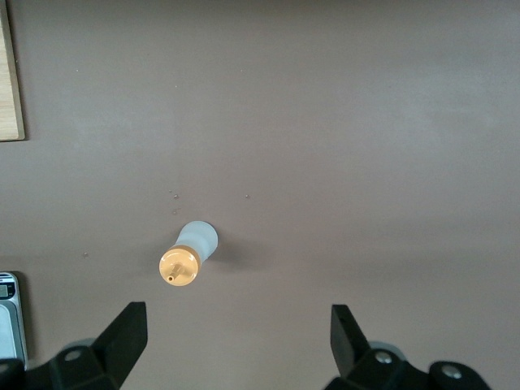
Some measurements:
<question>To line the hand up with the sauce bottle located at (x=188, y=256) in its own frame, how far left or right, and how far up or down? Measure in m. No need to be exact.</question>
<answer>Move 0.09 m left and 0.05 m down.</answer>
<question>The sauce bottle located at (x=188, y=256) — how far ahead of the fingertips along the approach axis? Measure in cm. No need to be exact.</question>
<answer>About 26 cm.</answer>
